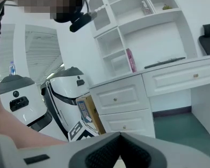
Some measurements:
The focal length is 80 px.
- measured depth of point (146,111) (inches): 17.7
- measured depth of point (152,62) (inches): 35.9
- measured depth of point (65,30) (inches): 63.9
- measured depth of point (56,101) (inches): 40.4
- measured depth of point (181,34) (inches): 24.5
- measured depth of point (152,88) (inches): 16.1
